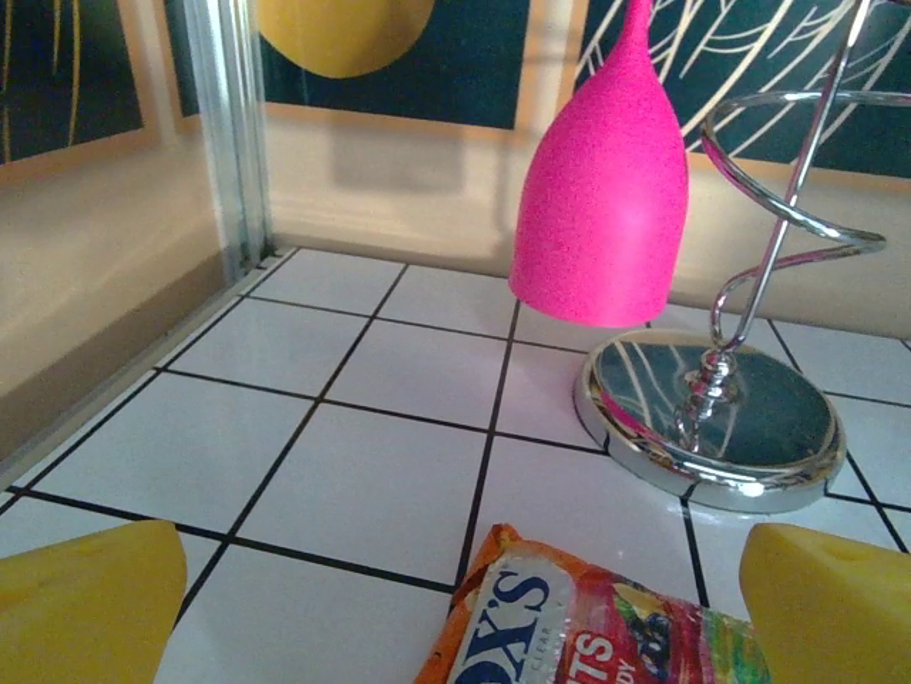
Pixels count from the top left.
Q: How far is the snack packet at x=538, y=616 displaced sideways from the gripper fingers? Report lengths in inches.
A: 1.0 inches to the right
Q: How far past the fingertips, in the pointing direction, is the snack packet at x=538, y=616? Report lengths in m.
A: 0.056 meters
